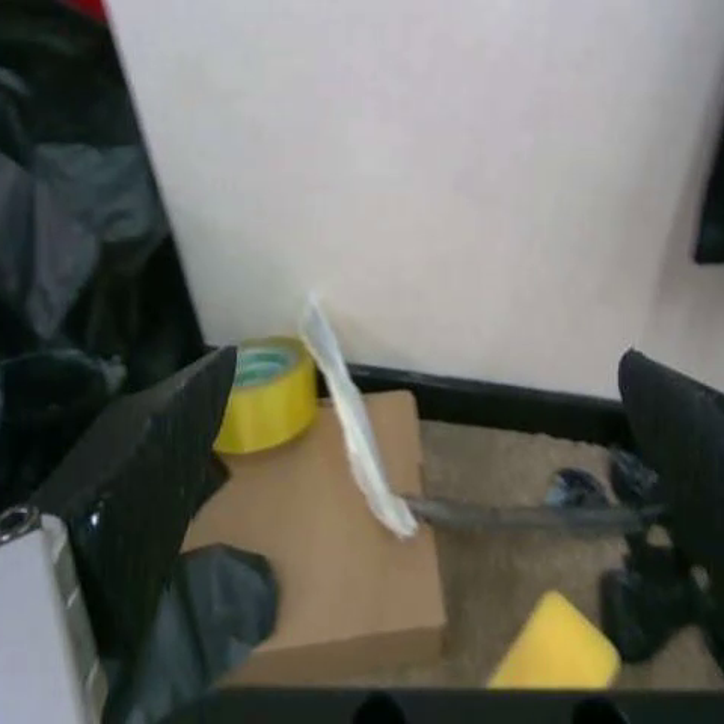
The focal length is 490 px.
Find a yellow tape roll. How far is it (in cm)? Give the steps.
Pixel: (273, 406)
Edge pixels: (259, 450), (288, 338)
Size in the image = √((288 − 259)² + (450 − 338)²) = 116 px
True size ≈ 10.6 cm
Distance from the camera = focal length × true size / size in the image = 490 × 10.6 / 116 = 44.8 cm
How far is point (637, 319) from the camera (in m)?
0.438
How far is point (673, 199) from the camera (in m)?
0.373
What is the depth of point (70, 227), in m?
0.361
